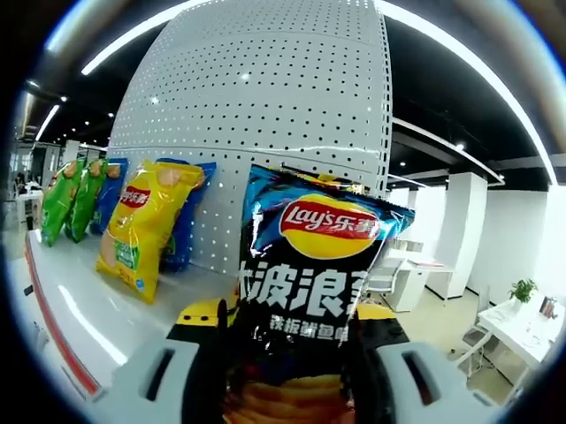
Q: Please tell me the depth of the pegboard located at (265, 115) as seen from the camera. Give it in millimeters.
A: 281 mm.
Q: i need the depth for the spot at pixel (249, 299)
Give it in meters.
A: 0.077 m.
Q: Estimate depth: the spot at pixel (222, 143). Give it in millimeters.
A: 289 mm.
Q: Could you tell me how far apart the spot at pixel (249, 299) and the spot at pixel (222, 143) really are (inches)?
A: 11.1 in.
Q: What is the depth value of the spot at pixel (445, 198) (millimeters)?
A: 2994 mm.
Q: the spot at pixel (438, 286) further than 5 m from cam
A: Nope.
